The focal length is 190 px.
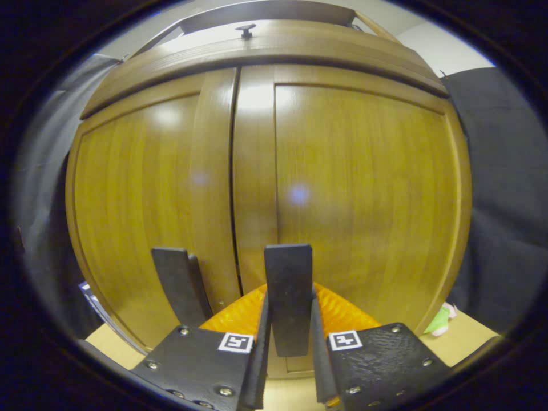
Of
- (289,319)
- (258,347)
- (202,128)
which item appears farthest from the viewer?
(202,128)

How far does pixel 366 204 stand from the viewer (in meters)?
0.16

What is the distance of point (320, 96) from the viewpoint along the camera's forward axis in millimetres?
148

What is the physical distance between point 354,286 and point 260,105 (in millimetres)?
225

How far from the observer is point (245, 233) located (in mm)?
150

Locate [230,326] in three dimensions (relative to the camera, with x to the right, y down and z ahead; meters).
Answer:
(-0.026, 0.076, 0.079)

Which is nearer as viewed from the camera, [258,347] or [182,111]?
[258,347]

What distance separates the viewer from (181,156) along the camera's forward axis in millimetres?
154

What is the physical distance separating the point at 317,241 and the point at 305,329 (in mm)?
89

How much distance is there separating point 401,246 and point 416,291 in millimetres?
97

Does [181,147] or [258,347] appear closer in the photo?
[258,347]

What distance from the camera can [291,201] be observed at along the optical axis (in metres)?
0.16

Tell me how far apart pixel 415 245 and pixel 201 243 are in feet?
0.75

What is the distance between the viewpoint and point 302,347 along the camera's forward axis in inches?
4.23

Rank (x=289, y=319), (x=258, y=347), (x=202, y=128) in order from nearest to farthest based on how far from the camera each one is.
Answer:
(x=258, y=347), (x=289, y=319), (x=202, y=128)

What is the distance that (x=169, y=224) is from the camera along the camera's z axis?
0.16m

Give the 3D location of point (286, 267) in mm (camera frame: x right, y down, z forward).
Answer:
(7, 45, 110)

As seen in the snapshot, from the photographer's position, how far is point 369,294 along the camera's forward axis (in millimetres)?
164

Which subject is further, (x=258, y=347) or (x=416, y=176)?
(x=416, y=176)

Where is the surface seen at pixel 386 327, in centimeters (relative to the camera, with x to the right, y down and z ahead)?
(5.3, 6.8, 5.7)

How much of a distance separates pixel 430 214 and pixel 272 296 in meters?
0.20

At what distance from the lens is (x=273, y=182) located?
5.84 inches

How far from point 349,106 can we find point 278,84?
0.07 m
